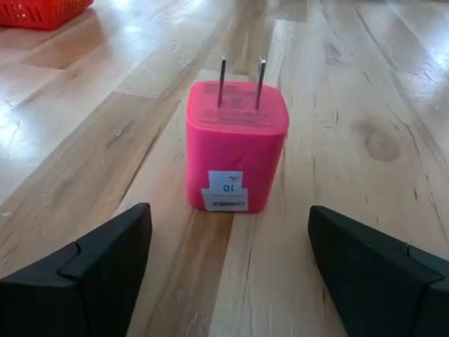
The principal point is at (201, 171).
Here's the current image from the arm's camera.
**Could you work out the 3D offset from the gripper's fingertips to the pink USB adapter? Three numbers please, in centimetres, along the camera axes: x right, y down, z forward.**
(0.1, -3.6, -1.8)

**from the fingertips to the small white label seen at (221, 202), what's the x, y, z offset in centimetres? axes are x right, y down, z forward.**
(-0.3, -0.8, -0.3)

